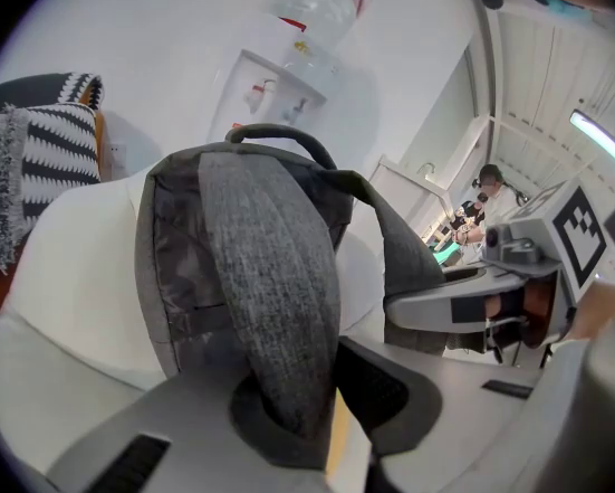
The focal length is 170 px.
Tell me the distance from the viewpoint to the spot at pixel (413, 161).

1411 mm.

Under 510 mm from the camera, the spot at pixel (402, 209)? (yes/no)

No.

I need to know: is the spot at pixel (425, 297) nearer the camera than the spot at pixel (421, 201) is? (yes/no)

Yes.

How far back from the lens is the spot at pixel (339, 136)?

771 mm.

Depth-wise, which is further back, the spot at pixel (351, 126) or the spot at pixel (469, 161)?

The spot at pixel (469, 161).

